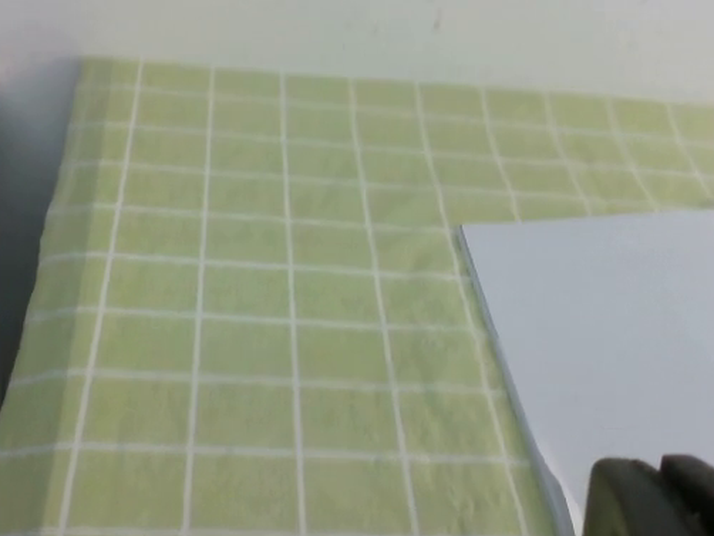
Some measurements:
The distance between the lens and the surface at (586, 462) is 40.6 cm.
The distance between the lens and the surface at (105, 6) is 57.7 cm.
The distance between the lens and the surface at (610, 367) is 45.6 cm.
